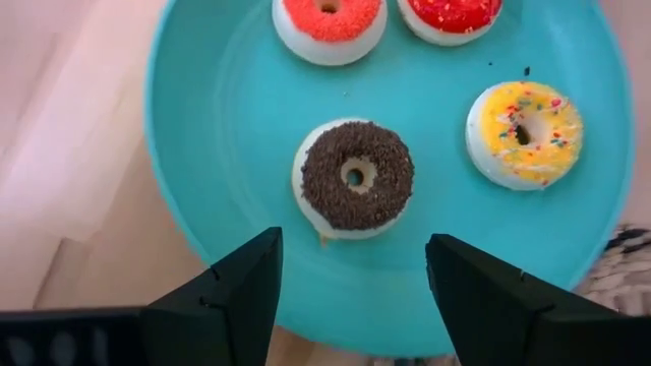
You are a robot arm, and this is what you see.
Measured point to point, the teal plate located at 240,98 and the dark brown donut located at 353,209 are 0.070 m apart.
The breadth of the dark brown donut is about 0.043 m.
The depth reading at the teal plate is 0.144 m.
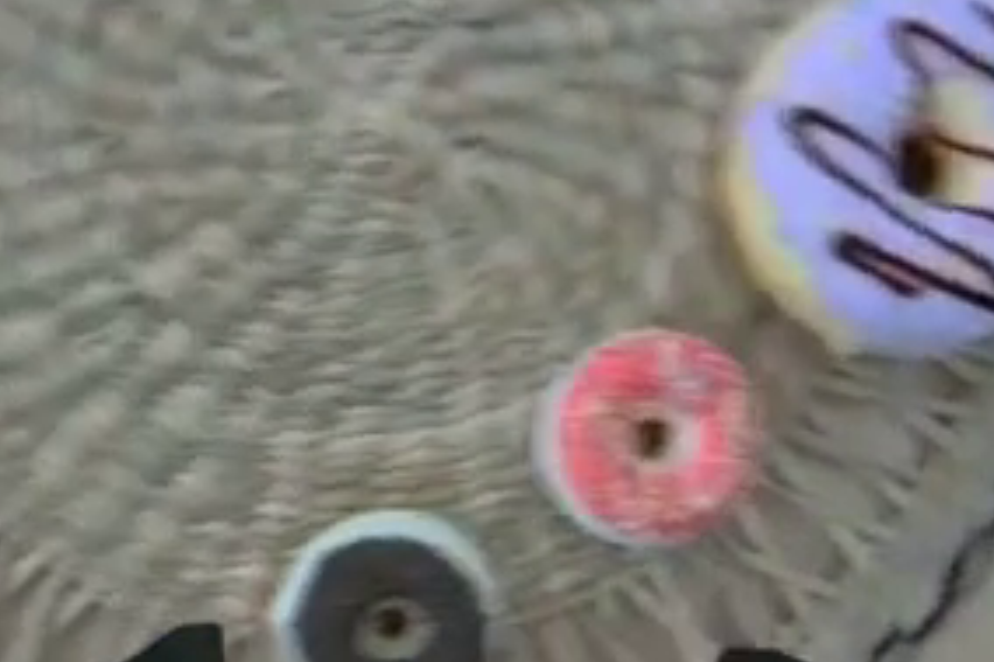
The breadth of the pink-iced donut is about 0.049 m.
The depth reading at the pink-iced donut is 0.253 m.
